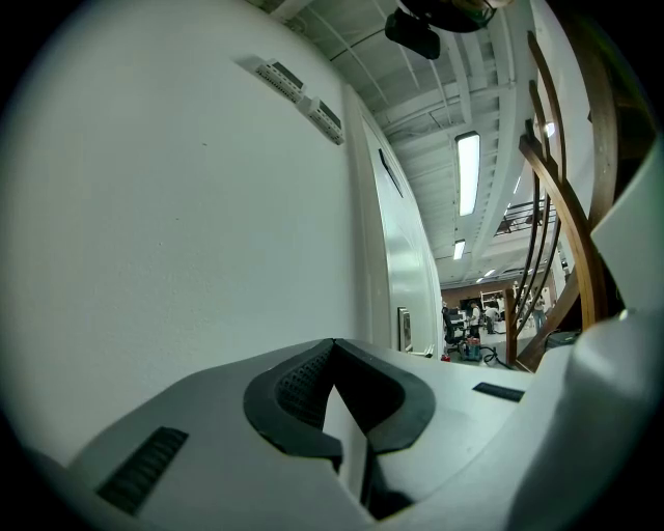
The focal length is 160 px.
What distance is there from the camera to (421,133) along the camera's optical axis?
1012 mm

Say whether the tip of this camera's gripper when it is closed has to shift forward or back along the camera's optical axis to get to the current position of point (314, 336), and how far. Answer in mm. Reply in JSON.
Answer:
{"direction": "forward", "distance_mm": 31}

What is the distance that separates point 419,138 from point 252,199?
1628 millimetres

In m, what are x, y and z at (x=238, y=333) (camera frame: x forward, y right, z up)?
(0.089, -0.062, -0.045)

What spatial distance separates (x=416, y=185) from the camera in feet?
5.780

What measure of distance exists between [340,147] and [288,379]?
36.4 cm

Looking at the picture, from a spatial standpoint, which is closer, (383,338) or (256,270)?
(256,270)

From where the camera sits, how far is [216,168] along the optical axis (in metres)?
0.091

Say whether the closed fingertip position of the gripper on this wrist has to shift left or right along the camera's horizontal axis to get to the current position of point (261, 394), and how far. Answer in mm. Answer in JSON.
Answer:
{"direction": "left", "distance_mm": 35}

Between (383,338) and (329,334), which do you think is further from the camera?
(383,338)

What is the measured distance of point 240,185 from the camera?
107mm

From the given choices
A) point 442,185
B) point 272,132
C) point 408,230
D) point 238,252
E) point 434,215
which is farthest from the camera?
point 434,215

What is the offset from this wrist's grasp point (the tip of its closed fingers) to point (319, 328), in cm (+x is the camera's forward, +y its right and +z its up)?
(3.7, -2.1, -0.9)

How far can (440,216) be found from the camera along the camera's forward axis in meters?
2.340

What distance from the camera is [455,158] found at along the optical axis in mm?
1275

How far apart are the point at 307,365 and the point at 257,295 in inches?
2.39

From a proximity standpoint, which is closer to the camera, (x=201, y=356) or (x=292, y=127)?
(x=201, y=356)

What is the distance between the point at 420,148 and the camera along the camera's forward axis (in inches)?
50.09

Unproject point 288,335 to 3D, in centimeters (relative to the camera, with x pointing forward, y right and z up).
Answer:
(11.9, -3.6, -5.8)

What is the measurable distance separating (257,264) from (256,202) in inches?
2.06

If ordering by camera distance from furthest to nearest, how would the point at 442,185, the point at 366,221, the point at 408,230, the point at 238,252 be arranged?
the point at 442,185 → the point at 408,230 → the point at 366,221 → the point at 238,252

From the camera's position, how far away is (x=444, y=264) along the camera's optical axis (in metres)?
4.492

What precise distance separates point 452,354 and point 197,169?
519.8 centimetres

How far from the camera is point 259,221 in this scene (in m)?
0.118

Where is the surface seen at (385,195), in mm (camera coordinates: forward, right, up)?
(489, 178, 233)

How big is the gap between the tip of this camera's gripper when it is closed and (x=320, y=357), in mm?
29

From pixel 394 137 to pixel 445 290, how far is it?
5737mm
